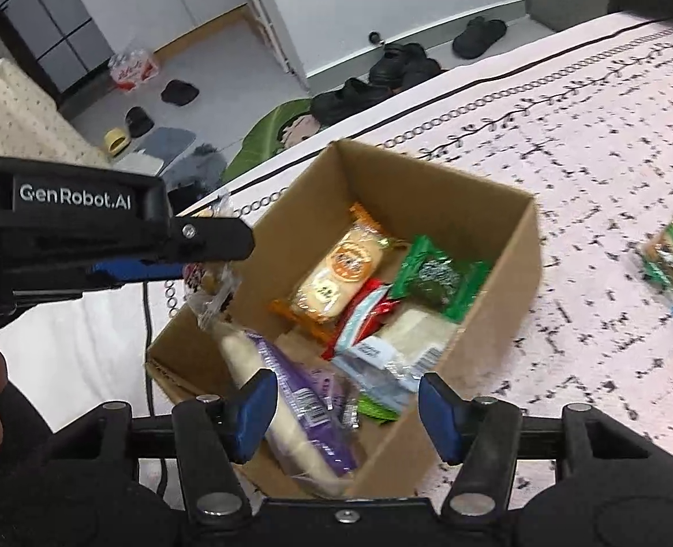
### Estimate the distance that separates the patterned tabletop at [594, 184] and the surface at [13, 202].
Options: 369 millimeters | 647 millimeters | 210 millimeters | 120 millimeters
369 millimeters

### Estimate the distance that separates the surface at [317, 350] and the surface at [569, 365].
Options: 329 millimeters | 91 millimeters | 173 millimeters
173 millimeters

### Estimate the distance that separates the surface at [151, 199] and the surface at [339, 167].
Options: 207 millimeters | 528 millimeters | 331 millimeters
207 millimeters

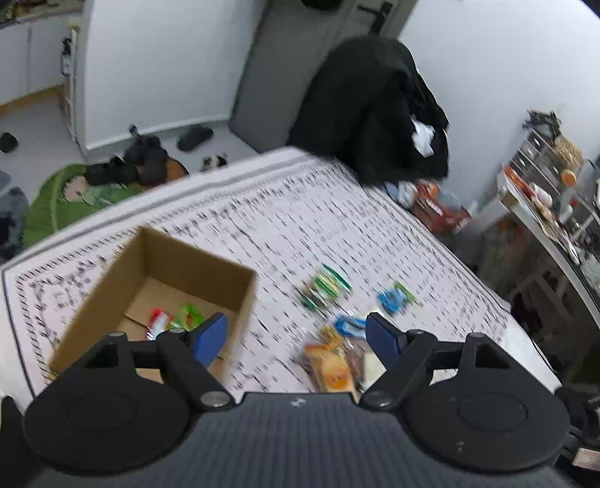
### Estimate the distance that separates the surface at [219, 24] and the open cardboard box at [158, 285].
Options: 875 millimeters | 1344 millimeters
1344 millimeters

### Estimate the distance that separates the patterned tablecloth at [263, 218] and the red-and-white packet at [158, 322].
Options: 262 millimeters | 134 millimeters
262 millimeters

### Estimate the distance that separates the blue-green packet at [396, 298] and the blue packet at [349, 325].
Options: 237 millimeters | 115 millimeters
115 millimeters

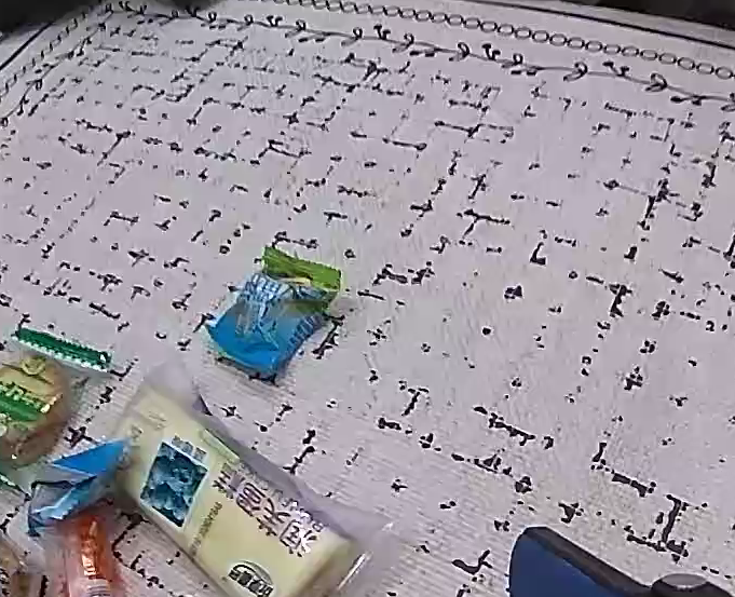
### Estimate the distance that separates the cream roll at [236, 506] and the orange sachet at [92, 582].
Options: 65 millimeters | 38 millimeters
65 millimeters

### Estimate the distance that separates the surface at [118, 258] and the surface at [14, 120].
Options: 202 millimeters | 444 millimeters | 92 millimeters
202 millimeters

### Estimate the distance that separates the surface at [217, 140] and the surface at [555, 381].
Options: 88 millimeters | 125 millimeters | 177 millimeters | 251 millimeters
251 millimeters

